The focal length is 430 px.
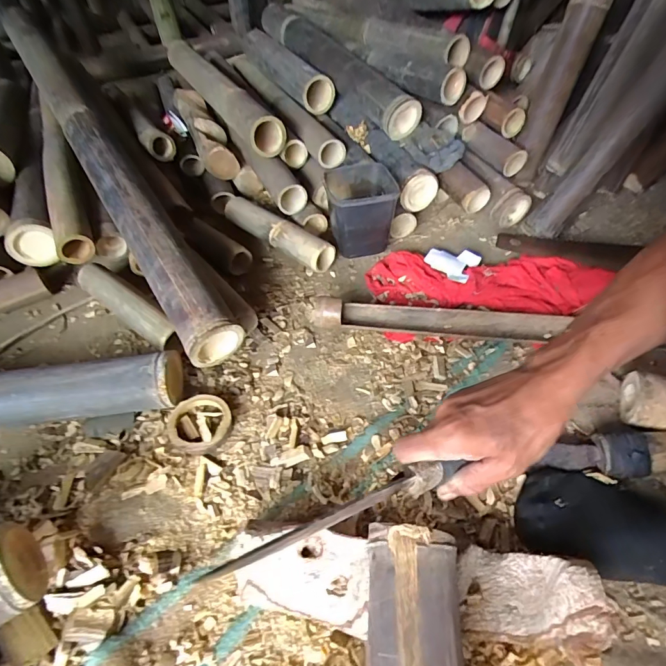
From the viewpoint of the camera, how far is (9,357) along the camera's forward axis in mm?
643

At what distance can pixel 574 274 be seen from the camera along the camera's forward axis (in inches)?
26.32

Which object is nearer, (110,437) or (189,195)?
(110,437)

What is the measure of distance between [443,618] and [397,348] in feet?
1.19

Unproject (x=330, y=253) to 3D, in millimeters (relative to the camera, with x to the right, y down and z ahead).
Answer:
(-5, -137, 730)

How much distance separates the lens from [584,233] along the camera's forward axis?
0.77 m

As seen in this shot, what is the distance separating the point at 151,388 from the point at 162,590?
0.22 meters

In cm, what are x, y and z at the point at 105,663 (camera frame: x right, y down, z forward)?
(-20.5, 29.8, 38.4)

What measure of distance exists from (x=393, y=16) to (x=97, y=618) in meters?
1.16

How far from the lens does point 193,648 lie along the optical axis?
0.40m

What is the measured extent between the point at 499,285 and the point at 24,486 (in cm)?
70.7

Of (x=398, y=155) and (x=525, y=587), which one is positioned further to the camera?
(x=398, y=155)

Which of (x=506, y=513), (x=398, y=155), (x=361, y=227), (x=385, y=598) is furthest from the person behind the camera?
(x=398, y=155)

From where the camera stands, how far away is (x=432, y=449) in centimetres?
34.4

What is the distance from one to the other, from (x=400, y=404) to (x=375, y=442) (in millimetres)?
69

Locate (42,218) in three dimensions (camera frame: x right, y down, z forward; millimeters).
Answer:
(-454, -180, 665)

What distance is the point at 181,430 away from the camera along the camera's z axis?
54.3 centimetres

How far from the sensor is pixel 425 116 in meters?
0.83

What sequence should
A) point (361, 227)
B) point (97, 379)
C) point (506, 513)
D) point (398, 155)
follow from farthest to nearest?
1. point (398, 155)
2. point (361, 227)
3. point (97, 379)
4. point (506, 513)

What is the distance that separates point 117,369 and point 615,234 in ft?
2.75

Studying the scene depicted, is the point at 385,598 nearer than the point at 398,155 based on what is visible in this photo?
Yes

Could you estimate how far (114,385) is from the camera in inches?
20.32

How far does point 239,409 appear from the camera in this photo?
0.57 meters
